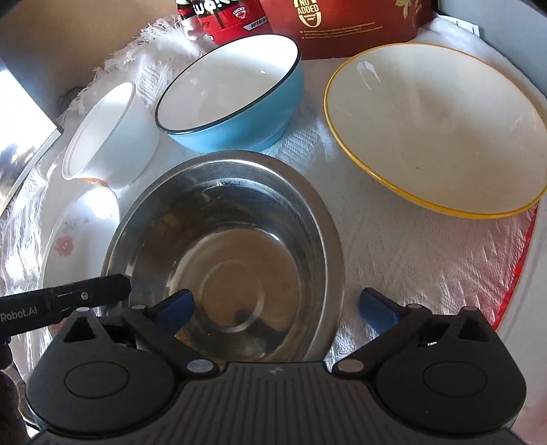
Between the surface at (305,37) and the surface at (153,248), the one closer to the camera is the surface at (153,248).
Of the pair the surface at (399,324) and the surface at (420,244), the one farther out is the surface at (420,244).
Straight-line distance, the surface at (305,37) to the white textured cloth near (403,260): 26.1 centimetres.
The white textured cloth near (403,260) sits 16.2 centimetres from the camera.
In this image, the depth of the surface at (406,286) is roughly 15.6 centimetres.
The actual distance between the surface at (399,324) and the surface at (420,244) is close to 11.0 centimetres.
